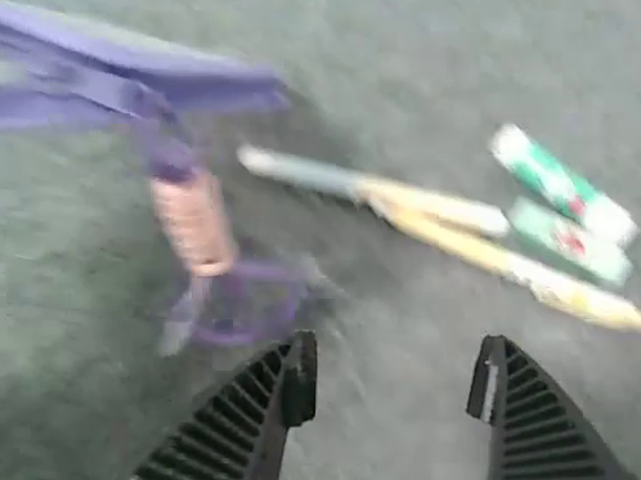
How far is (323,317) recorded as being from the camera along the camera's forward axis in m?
0.280

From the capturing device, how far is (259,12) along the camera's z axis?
37.3cm

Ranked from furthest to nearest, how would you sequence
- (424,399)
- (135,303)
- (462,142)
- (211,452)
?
(462,142), (135,303), (424,399), (211,452)

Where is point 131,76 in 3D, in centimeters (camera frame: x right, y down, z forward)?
(-5.1, -4.4, 16.4)

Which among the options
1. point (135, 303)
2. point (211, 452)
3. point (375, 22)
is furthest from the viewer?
point (375, 22)

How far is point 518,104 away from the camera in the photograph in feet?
1.094

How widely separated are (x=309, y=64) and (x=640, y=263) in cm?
21.6

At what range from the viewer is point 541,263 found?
0.948ft

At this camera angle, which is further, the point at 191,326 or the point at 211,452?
the point at 191,326

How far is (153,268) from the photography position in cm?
29.7

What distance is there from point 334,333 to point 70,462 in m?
0.126

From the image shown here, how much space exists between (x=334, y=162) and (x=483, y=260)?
0.320 feet

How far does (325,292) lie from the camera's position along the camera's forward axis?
0.939 feet

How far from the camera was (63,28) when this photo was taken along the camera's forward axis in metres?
0.159

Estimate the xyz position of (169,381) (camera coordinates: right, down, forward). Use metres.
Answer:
(-0.069, 0.065, 0.271)

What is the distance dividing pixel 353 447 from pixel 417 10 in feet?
0.879

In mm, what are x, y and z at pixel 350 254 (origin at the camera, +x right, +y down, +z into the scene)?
(15, 7, 295)

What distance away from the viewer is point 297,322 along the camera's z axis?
0.919ft

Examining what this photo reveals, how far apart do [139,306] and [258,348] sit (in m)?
0.062

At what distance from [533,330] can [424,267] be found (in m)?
0.061

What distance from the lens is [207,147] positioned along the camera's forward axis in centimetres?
32.7

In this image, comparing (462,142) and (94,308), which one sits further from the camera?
(462,142)

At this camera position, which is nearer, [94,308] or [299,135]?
[94,308]
